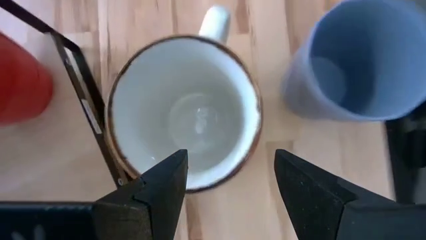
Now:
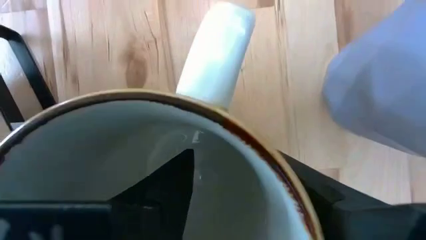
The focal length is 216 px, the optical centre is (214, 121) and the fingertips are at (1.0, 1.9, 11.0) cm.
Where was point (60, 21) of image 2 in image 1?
[107, 38]
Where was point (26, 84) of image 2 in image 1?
[81, 79]
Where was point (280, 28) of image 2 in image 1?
[253, 46]
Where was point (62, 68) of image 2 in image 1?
[106, 67]
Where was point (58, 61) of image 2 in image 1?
[104, 64]
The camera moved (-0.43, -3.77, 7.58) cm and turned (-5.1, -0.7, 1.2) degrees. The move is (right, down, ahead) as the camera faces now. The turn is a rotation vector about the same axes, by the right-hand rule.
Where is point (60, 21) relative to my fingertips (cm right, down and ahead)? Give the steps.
Match in image 1: (107, 38)
Lens distortion: small
Without the rotation = (107, 38) rotated by (5.1, 0.7, -1.2) degrees = (104, 18)
Parallax in x = 104 − 60 = 44 px
Pixels from centre = 104 − 214 = -110 px
Depth = (focal length × move right − pixels from centre × move ahead) / parallax = (216 × (-0.43) − (-110) × 7.58) / 44 = (-92.88 − (-833.8)) / 44 = 740.92 / 44 = 16.8 cm
Right of the camera ≈ -12.1 cm
Down from the camera ≈ -7.9 cm
Offset = (right, down, depth) − fingertips = (-12.1, -7.9, 16.8) − (1.0, 1.9, 11.0) = (-13.1, -9.8, 5.8) cm
Between the fingers? no
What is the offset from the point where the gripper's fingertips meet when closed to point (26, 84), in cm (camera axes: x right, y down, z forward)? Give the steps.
Match in image 1: (81, 79)
Lens distortion: small
Without the rotation = (81, 79) rotated by (5.1, 0.7, -1.2) degrees = (81, 62)
Parallax in x = 81 − 26 = 55 px
Pixels from centre = 81 − 214 = -133 px
Depth = (focal length × move right − pixels from centre × move ahead) / parallax = (216 × (-0.43) − (-133) × 7.58) / 55 = (-92.88 − (-1008.14)) / 55 = 915.26 / 55 = 16.6 cm
Right of the camera ≈ -14.6 cm
Down from the camera ≈ -2.9 cm
Offset = (right, down, depth) − fingertips = (-14.6, -2.9, 16.6) − (1.0, 1.9, 11.0) = (-15.6, -4.8, 5.6) cm
Between the fingers? no
